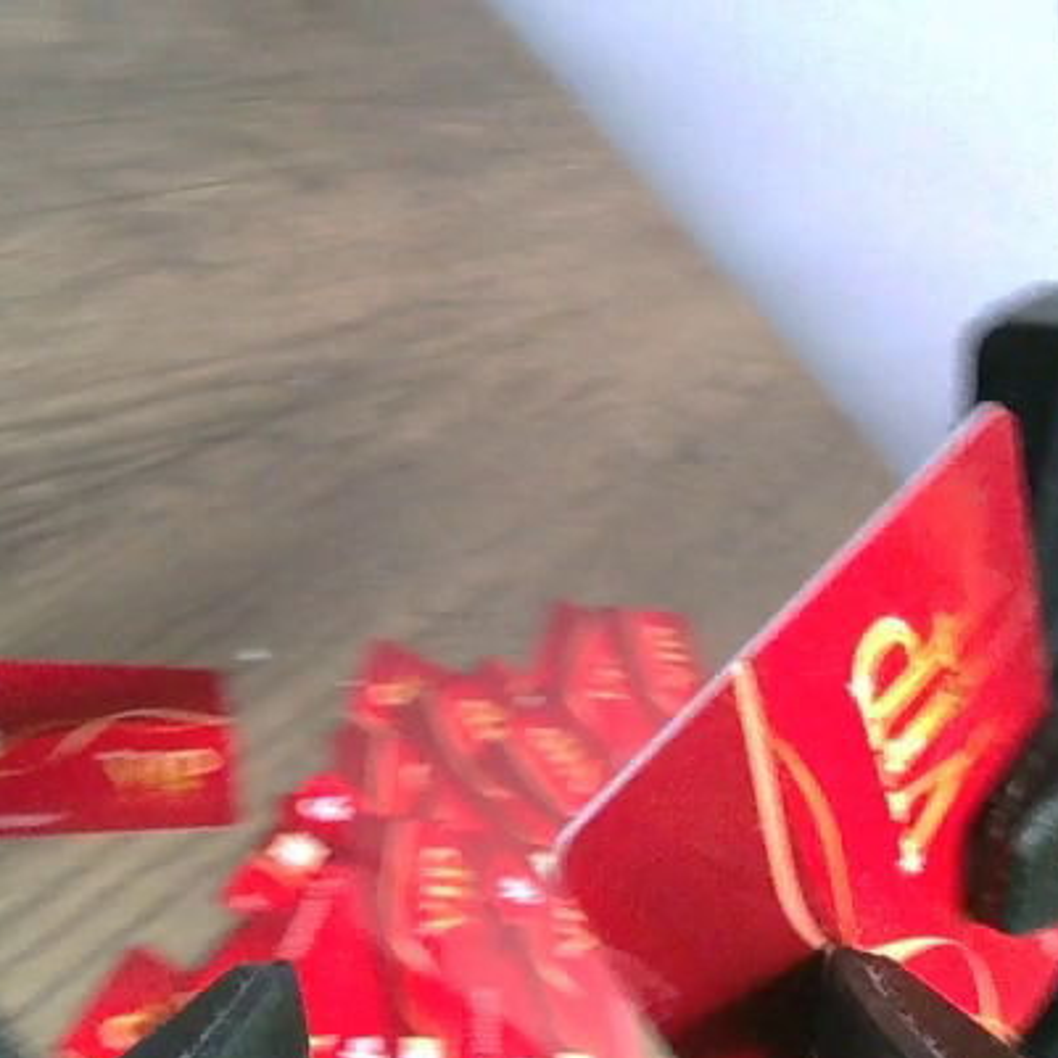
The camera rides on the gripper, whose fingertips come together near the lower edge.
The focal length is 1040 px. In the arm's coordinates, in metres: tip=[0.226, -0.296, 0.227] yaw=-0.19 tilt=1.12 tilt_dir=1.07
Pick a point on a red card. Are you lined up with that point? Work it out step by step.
Red card: at (46, 750)
Spot straight below the gripper: (563, 1019)
Offset right in the image ≈ -0.040 m
Offset up in the image ≈ 0.117 m
Image right, in the arm's axes = (cos(yaw), sin(yaw)) = (cos(-0.19), sin(-0.19)) = (0.982, -0.189)
Image up, in the arm's axes = (-sin(yaw), cos(yaw)) = (0.189, 0.982)
Move = offset right × image right + offset up × image up = -0.040 × (0.982, -0.189) + 0.117 × (0.189, 0.982) = (-0.017, 0.122) m
New position = tip + move = (0.226, -0.296) + (-0.017, 0.122) = (0.209, -0.174) m
Length of the move = √((-0.017)² + 0.122²) = 0.123 m
Lined up (within 0.02 m)? 0.123 ≥ 0.02, so no
